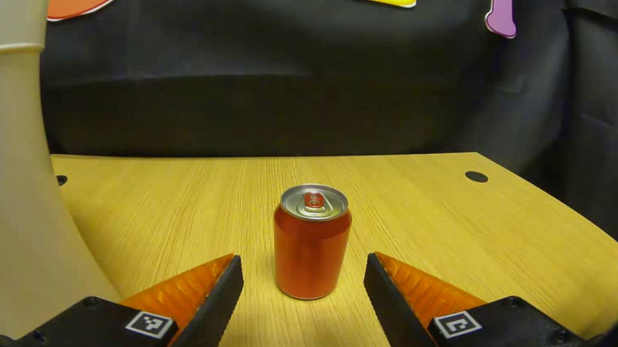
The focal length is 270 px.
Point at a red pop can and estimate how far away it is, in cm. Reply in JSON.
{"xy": [313, 218], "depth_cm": 17.7}
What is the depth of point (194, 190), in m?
0.389
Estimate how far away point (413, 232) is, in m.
0.315
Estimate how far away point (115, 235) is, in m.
0.256
